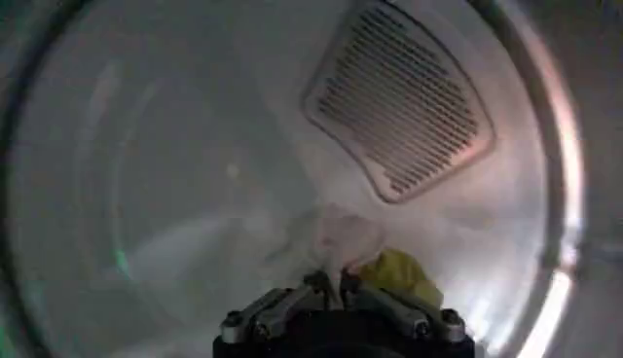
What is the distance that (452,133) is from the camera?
25.1 centimetres

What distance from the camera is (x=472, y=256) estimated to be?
0.862 ft

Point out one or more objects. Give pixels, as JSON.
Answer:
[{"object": "perforated vent panel", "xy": [396, 102]}]

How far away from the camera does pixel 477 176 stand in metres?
0.254
